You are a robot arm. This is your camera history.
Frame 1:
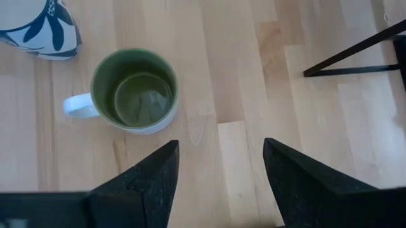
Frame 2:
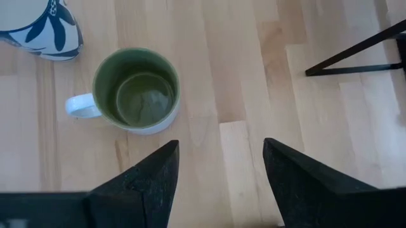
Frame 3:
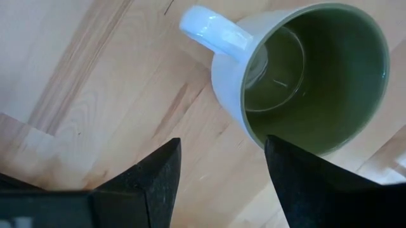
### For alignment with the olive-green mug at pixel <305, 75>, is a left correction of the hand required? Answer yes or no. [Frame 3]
no

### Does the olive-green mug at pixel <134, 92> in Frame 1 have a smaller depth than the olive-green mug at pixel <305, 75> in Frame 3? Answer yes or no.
no

